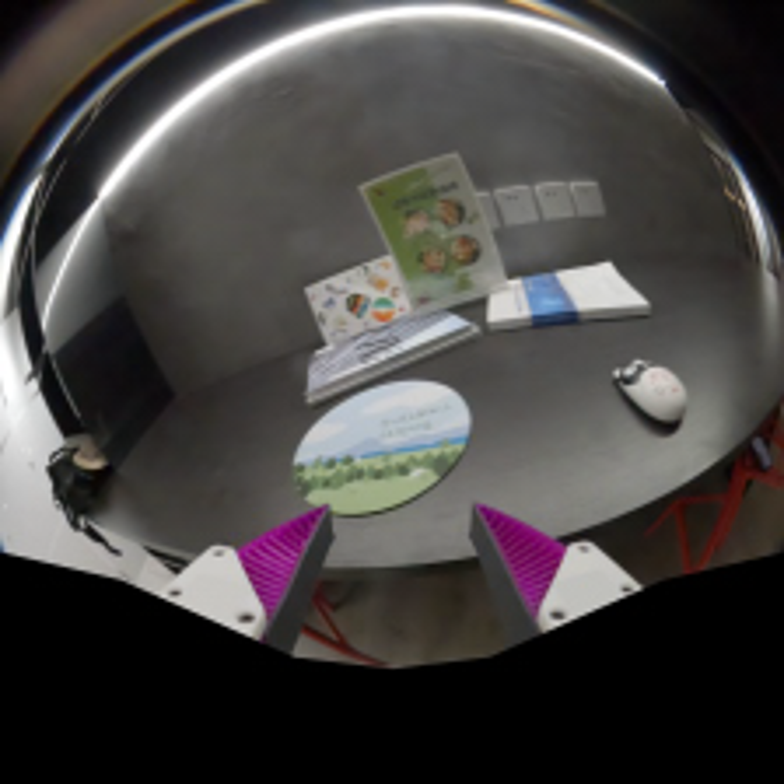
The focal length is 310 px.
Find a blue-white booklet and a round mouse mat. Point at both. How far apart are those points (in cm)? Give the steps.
Blue-white booklet: pixel (568, 299), depth ~ 44.9 cm
Round mouse mat: pixel (383, 446), depth ~ 33.5 cm
Gap in the image plane ~ 38.3 cm
Depth gap = 44.9 - 33.5 = 11.4 cm
Total distance = sqrt(gap in the image plane**2 + depth gap**2) = sqrt(38.3**2 + 11.4**2) = 40.0 cm
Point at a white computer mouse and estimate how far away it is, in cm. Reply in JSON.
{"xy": [652, 390], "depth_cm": 21.0}
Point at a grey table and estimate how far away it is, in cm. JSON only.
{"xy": [211, 414], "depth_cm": 64.3}
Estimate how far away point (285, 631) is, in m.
0.068
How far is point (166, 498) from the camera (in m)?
0.392
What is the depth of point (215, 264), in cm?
67.5
